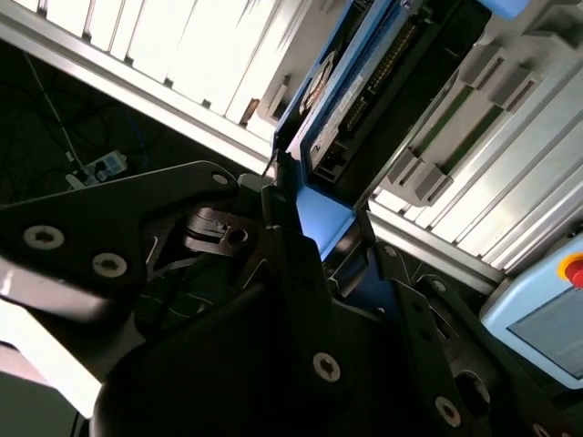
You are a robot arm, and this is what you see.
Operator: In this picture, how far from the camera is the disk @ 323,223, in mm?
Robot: From the viewpoint of this photo, the disk @ 323,223 is 131mm away.
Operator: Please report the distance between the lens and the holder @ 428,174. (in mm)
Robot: The holder @ 428,174 is at a depth of 369mm.
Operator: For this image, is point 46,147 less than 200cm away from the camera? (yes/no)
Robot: Yes.
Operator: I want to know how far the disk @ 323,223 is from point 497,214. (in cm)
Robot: Point 497,214 lies at a distance from the disk @ 323,223 of about 35.0cm.
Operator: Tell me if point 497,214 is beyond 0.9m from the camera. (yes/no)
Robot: No.
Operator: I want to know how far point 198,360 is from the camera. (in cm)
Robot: Point 198,360 lies at roughly 6.2cm from the camera.
